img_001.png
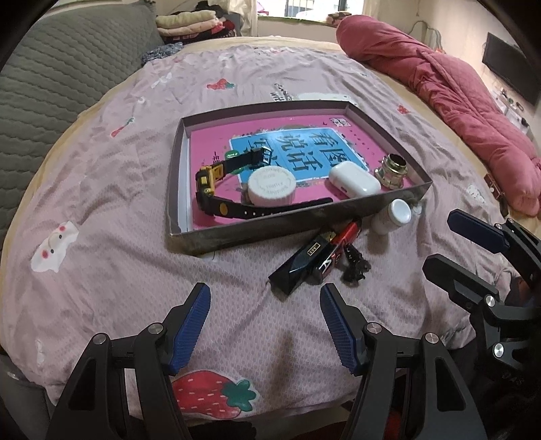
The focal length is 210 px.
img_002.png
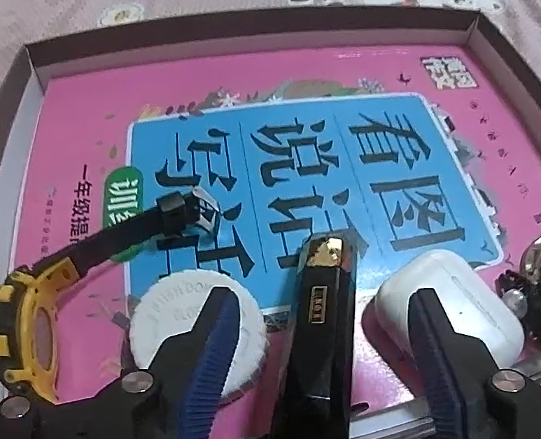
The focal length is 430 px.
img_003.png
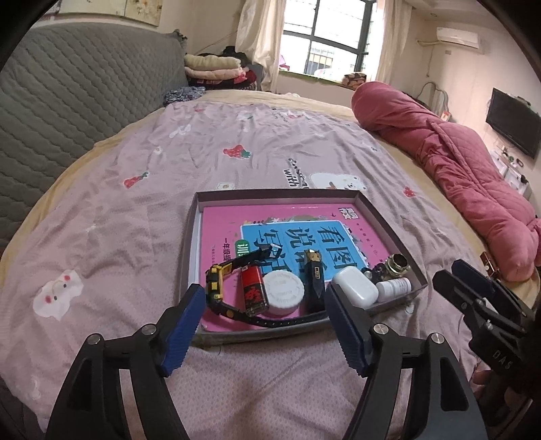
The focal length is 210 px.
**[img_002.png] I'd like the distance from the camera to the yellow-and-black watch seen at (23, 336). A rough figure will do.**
Approximately 123 millimeters.

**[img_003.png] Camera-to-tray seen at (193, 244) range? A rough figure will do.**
Approximately 263 millimeters.

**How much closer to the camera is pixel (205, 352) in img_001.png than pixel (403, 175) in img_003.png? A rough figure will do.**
411 millimeters.

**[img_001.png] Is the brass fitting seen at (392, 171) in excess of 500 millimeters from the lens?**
Nope.

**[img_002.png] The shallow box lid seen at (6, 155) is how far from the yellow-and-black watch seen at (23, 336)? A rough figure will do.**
Approximately 115 millimeters.

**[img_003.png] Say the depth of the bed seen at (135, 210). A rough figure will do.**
Approximately 299 millimeters.

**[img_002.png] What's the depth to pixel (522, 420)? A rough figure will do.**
Approximately 61 millimeters.

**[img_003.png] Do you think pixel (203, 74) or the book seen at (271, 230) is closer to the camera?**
The book seen at (271, 230).

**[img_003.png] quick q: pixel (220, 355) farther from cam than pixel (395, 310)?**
Nope.

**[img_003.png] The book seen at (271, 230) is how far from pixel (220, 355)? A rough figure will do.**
Approximately 189 millimeters.

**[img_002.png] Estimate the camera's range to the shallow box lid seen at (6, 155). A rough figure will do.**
Approximately 194 millimeters.

